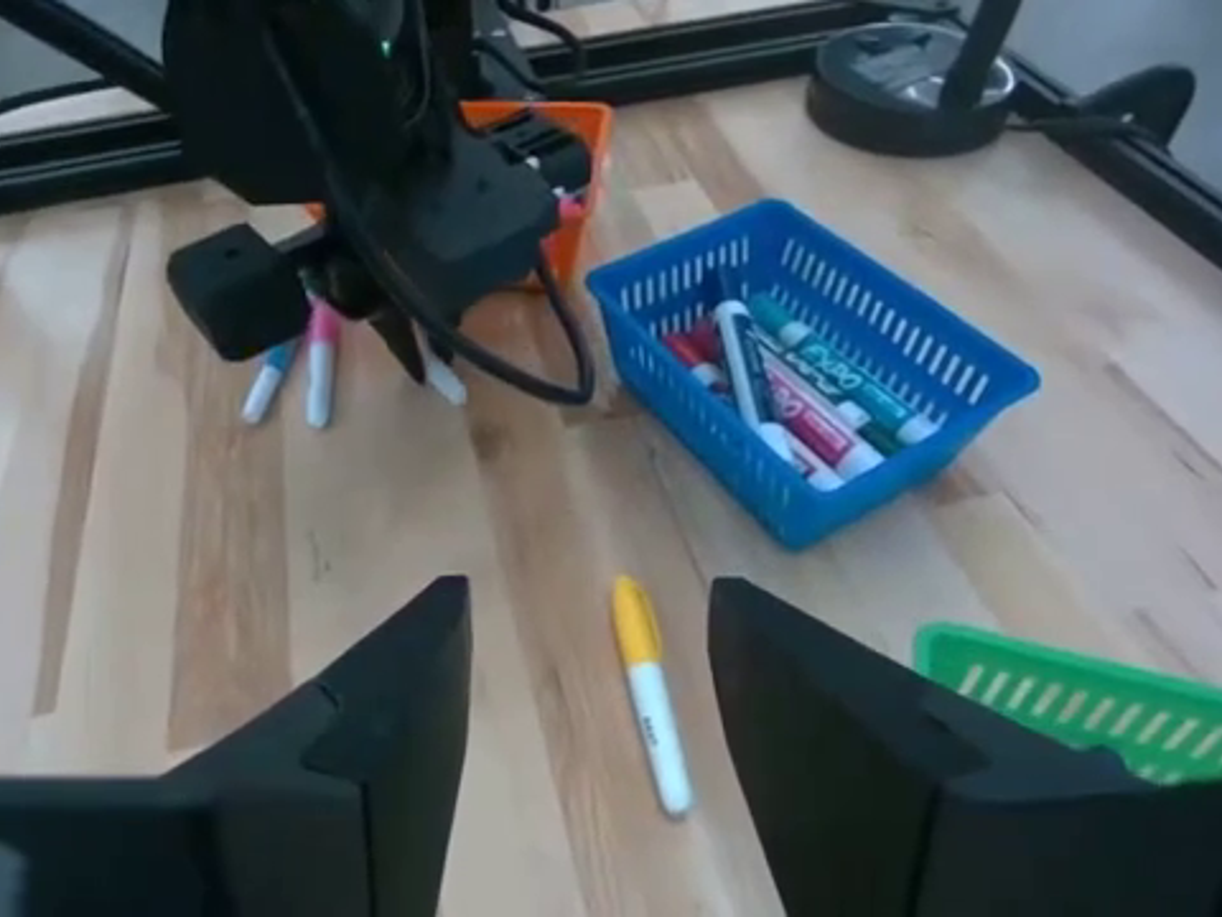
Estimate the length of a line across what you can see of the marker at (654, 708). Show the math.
Actual size ~ 8.9 cm
Opposite edges: (623, 576), (681, 816)
Size in pixels = sqrt((681 - 623)**2 + (816 - 576)**2) = 247 px
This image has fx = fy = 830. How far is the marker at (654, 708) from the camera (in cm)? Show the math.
Depth = focal length * actual size / size in pixels = 830 * 8.9 / 247 = 29.9 cm
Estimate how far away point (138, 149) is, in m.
0.551
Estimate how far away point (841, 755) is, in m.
0.071
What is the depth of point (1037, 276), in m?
0.435
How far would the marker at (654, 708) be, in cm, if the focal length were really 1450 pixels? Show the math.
Depth = focal length * actual size / size in pixels = 1450 * 8.9 / 247 = 52.2 cm
